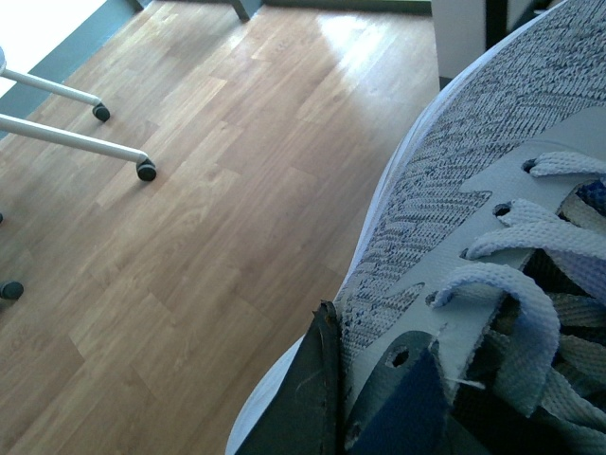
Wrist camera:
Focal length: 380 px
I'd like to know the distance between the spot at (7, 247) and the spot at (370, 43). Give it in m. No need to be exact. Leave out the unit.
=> 1.23
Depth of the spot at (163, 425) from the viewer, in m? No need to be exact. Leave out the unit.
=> 0.66
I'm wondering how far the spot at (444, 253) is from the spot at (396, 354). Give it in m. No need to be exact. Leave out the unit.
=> 0.03
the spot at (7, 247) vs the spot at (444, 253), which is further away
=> spot at (7, 247)
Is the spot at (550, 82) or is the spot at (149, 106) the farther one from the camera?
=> spot at (149, 106)
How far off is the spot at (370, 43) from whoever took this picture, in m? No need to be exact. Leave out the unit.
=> 1.01
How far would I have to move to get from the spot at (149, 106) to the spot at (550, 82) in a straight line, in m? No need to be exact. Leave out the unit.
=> 1.37
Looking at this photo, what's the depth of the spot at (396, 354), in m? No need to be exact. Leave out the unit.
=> 0.07
